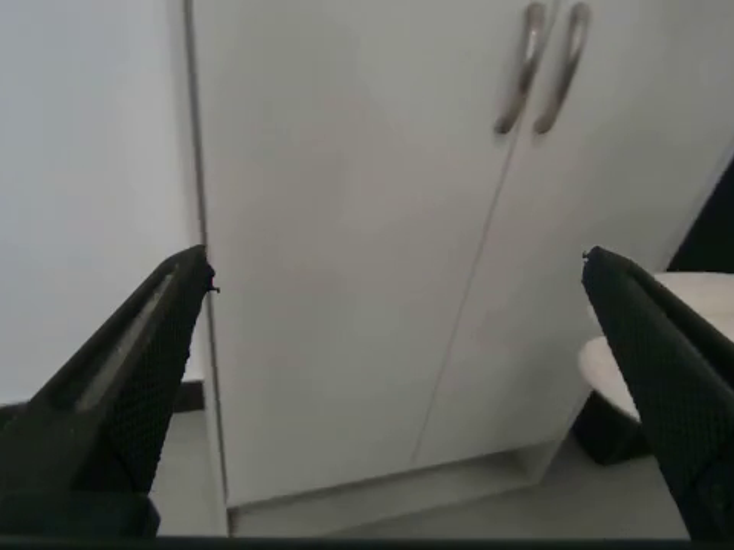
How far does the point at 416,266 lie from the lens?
17.12 inches

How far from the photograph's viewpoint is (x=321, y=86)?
0.312 metres

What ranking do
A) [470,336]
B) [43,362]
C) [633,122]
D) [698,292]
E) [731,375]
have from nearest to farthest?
1. [731,375]
2. [698,292]
3. [633,122]
4. [470,336]
5. [43,362]

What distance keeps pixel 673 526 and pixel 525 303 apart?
579mm

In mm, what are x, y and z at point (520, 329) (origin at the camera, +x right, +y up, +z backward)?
(165, -59, -542)

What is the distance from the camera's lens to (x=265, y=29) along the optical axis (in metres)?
0.282

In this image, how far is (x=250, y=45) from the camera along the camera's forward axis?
0.932ft

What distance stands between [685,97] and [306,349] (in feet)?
1.287

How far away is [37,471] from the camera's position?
0.066m

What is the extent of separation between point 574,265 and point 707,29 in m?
0.222

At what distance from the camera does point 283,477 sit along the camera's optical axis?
1.901 ft

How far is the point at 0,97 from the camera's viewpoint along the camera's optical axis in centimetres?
48.8

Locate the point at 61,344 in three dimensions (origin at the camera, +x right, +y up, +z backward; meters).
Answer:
(-0.420, -0.096, -0.667)

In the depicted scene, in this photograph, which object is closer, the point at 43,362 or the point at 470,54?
the point at 470,54

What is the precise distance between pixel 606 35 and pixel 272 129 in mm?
251

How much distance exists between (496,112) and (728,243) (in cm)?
35.7

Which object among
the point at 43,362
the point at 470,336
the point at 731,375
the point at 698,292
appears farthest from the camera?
the point at 43,362

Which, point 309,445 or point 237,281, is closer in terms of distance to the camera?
point 237,281

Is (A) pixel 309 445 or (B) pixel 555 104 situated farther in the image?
(A) pixel 309 445

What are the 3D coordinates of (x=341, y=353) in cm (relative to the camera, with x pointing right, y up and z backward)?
(-2.6, -7.5, -47.3)

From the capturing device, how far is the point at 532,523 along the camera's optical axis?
77.0 cm

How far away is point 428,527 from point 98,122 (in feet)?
2.282

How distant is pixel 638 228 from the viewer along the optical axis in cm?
50.2
